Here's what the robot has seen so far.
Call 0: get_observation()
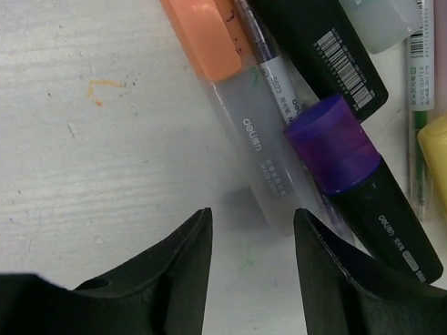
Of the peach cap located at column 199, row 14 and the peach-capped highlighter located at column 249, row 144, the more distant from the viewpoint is the peach-capped highlighter.
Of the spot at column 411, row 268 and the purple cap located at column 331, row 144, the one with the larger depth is the spot at column 411, row 268.
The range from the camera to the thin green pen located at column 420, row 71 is five inches.
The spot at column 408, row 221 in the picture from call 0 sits six inches from the camera.
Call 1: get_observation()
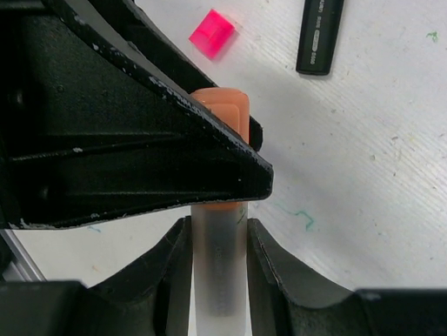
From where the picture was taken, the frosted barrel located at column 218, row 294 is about six inches away.
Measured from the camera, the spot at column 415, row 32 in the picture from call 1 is nine inches away.
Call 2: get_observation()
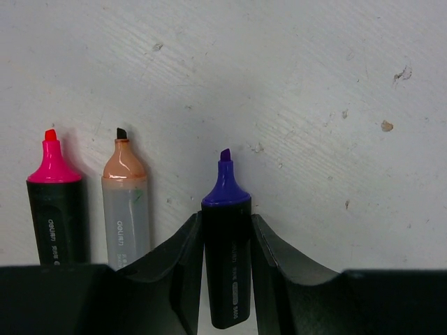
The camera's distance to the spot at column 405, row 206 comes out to six inches.
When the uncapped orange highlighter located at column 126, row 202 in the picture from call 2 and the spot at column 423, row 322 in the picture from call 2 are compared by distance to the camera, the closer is the spot at column 423, row 322 in the picture from call 2.
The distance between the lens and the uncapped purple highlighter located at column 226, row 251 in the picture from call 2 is six inches.
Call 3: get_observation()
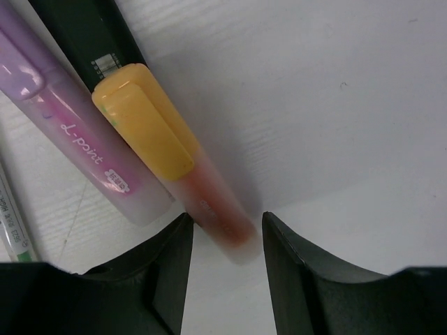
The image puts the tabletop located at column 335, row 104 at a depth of six inches.
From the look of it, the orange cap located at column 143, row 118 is four inches from the camera.
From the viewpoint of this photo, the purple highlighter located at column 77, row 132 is four inches away.
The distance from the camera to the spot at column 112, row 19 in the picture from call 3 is four inches.
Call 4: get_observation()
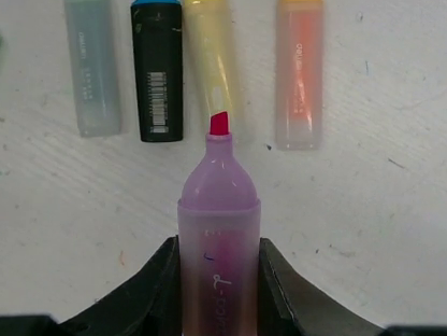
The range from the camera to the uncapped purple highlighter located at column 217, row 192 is four inches.
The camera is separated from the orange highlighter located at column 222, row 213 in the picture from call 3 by five inches.
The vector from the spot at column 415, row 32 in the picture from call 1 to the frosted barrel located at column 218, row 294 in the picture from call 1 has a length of eight inches.
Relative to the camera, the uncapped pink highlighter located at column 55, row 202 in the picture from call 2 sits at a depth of five inches.
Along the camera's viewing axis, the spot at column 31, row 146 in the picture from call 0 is six inches out.
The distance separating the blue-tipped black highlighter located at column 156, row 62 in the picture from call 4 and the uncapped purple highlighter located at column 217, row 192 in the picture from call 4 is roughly five inches.
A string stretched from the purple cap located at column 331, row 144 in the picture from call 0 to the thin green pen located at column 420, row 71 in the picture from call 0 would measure two inches.
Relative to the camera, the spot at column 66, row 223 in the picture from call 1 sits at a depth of four inches.
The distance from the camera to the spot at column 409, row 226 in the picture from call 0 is six inches.
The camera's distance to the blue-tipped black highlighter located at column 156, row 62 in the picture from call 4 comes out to nine inches.
